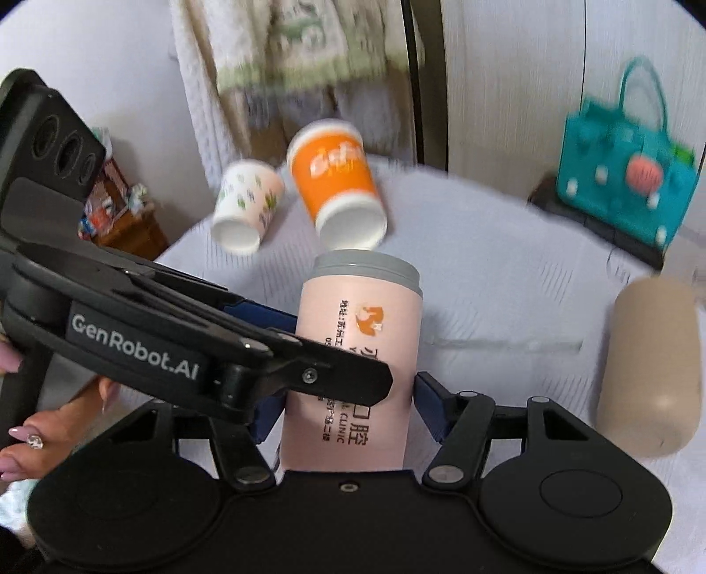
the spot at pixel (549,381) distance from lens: 7.7 in
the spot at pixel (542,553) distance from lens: 1.2 in
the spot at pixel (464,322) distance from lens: 9.4 in
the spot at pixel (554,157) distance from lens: 26.3 in
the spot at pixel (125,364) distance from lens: 2.5 in
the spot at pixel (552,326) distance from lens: 8.7 in
